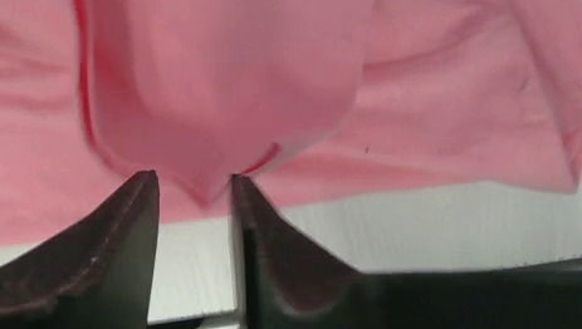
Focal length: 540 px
Input: Which is at a greater distance from the camera, the point at (365, 152) or the point at (68, 55)?
Output: the point at (365, 152)
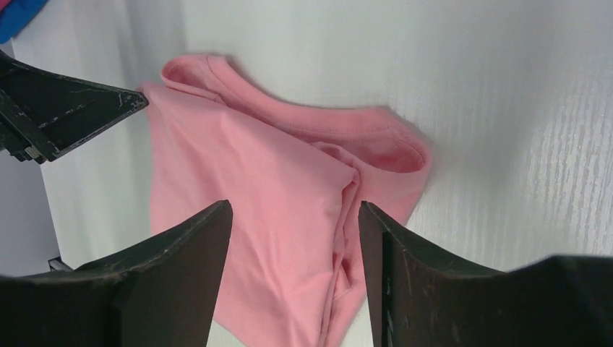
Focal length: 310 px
Input: Which is at a greater distance from the camera, the point at (129, 97) or the point at (415, 196)?
Output: the point at (129, 97)
